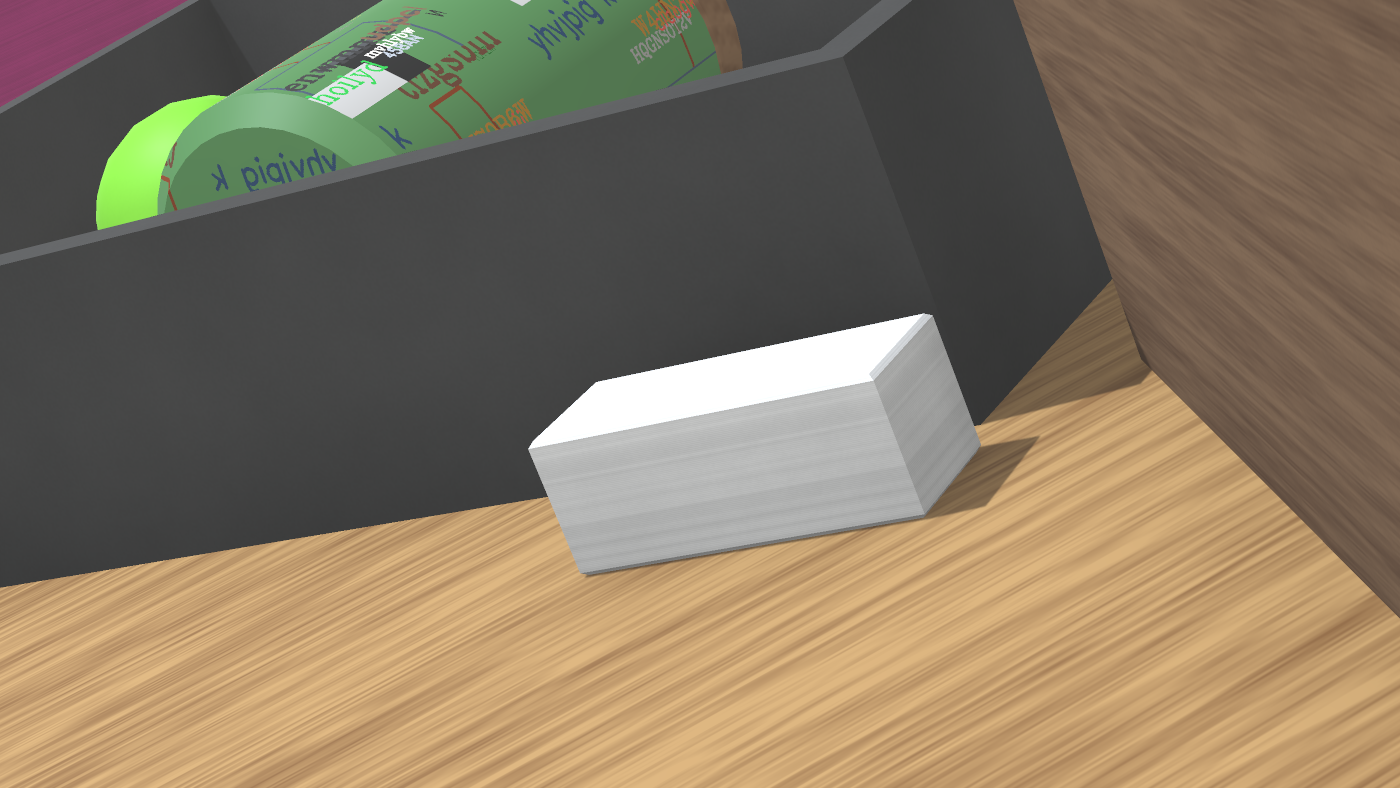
From the viewpoint of this photo, the block near (758, 447) is 23 inches away.
From the viewpoint of this photo, the spot at pixel (1254, 45) is 16 inches away.
From the viewpoint of this photo, the spot at pixel (918, 422) is 22 inches away.
From the viewpoint of this photo, the spot at pixel (250, 68) is 41 inches away.
From the viewpoint of this photo, the spot at pixel (800, 74) is 23 inches away.
From the viewpoint of this photo, the spot at pixel (345, 429) is 27 inches away.
